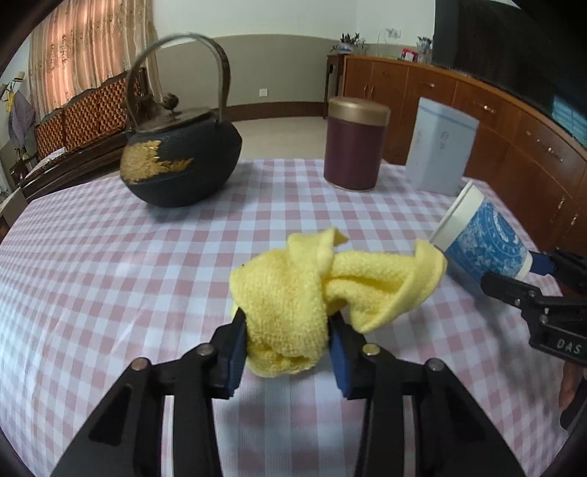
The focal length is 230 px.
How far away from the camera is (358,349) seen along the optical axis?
7.8 centimetres

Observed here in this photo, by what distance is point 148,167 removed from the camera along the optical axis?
0.18 metres

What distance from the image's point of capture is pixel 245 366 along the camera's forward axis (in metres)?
0.12

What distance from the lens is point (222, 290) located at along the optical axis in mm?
160

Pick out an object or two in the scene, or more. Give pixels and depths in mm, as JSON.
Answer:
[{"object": "black iron teapot", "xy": [180, 161], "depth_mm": 187}, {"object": "desk", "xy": [110, 294], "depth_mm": 151}, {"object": "pale blue box", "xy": [440, 147], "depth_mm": 224}, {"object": "bunched-up yellow cloth", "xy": [323, 290], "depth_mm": 97}, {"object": "gold lid", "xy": [359, 112], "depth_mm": 196}]

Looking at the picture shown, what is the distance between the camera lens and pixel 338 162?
0.24 meters

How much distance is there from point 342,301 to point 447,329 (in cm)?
11.0

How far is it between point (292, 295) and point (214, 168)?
182 millimetres

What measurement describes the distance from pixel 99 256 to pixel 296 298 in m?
0.23

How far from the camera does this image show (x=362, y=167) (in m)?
0.24

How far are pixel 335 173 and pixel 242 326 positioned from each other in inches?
8.58

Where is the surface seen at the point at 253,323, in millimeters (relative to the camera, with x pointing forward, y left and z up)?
(95, 15, -32)

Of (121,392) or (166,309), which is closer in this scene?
(121,392)

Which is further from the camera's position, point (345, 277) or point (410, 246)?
point (410, 246)

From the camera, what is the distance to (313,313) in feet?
0.29

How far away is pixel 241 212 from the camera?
22.3 centimetres

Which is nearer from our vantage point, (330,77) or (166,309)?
(166,309)

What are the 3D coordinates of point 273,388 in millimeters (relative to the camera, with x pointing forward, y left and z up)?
(113, 8, -80)
